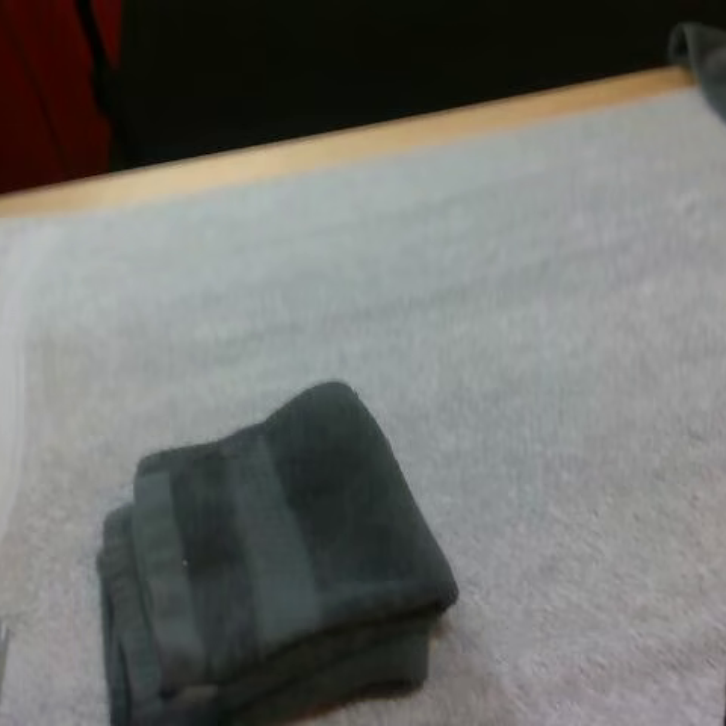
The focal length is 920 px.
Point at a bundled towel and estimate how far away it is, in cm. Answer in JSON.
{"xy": [279, 583], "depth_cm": 42.1}
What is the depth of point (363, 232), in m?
0.600
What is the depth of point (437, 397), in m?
0.496
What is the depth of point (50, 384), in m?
0.535
